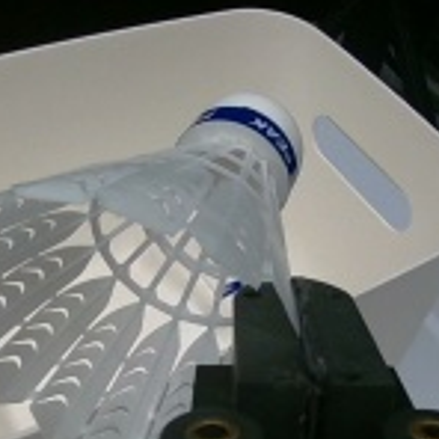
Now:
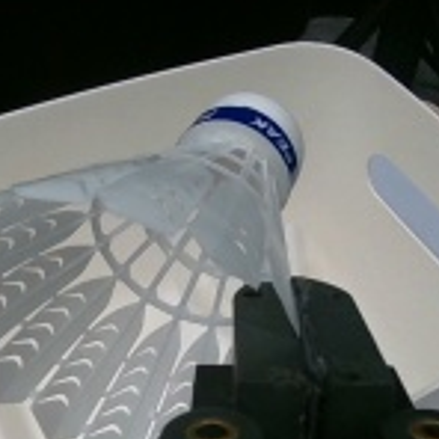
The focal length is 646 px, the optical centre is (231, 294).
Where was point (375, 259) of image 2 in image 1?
[320, 215]
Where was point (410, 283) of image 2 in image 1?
[352, 235]
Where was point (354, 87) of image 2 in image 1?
[299, 52]
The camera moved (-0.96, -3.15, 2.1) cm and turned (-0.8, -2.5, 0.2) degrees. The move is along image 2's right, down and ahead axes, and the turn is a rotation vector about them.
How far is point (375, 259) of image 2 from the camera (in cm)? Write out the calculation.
In image 1: (320, 215)
Lens distortion: small
Without the rotation = (320, 215) rotated by (0.8, 2.5, -0.2) degrees = (349, 205)
Parallax in y = 205 − 259 = -54 px
Pixels from centre = 205 − 294 = -89 px
Depth = (focal length × move down − pixels from centre × move ahead) / parallax = (646 × (-3.15) − (-89) × 2.1) / (-54) = (-2034.9 − (-186.9)) / (-54) = -1848 / (-54) = 34.2 cm
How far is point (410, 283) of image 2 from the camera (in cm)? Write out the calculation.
In image 1: (352, 235)
Lens distortion: small
Without the rotation = (352, 235) rotated by (0.8, 2.5, -0.2) degrees = (381, 225)
Parallax in y = 225 − 283 = -58 px
Pixels from centre = 225 − 294 = -69 px
Depth = (focal length × move down − pixels from centre × move ahead) / parallax = (646 × (-3.15) − (-69) × 2.1) / (-58) = (-2034.9 − (-144.9)) / (-58) = -1890 / (-58) = 32.6 cm
